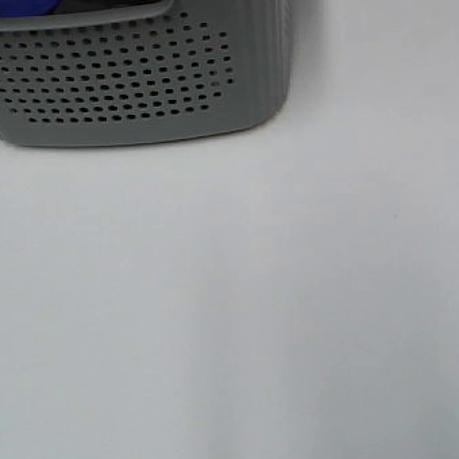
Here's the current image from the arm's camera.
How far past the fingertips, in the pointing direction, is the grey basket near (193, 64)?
31.1 centimetres
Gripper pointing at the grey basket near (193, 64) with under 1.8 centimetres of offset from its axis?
No
